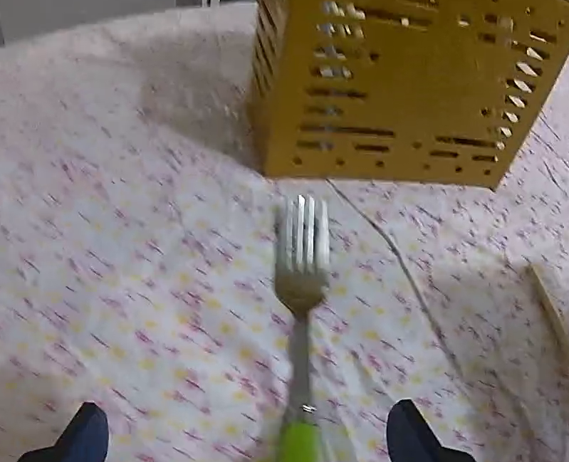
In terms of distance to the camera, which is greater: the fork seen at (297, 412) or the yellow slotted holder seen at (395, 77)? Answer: the yellow slotted holder
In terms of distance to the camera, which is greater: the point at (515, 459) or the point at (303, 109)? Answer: the point at (303, 109)
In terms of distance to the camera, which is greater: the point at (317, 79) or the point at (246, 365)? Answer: the point at (317, 79)
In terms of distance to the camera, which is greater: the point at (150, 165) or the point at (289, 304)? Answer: the point at (150, 165)
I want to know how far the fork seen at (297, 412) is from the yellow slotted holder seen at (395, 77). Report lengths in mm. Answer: 151 millimeters
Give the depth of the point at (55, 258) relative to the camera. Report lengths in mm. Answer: 174 millimeters
